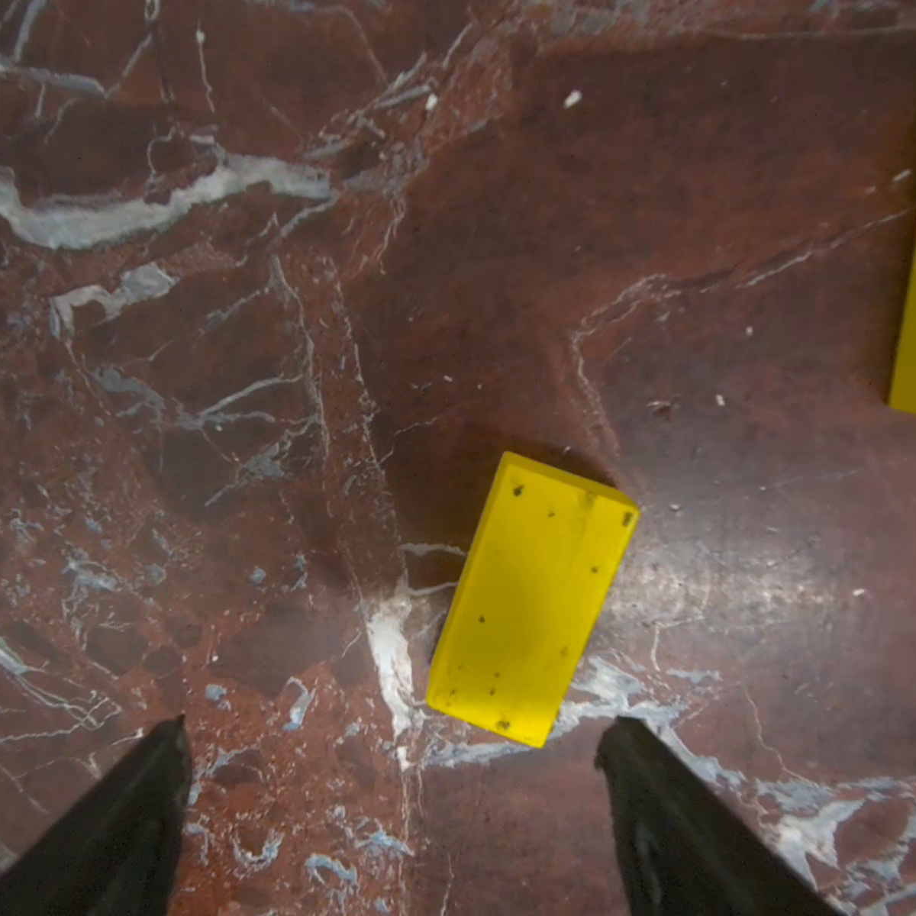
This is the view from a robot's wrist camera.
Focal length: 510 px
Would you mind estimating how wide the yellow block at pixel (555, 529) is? 3.1 centimetres
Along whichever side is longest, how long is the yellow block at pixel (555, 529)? 6.1 centimetres
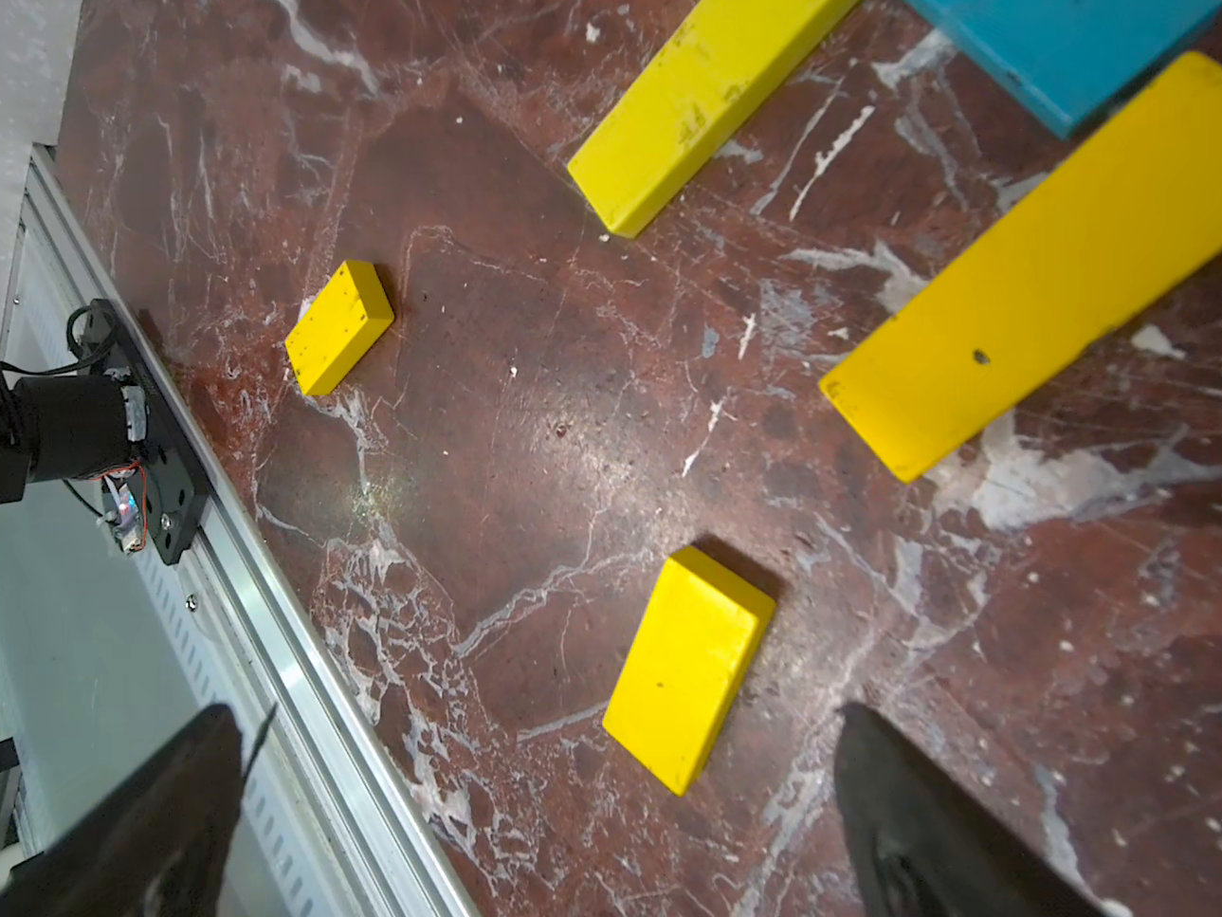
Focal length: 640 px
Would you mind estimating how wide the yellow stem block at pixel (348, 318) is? 3.4 centimetres
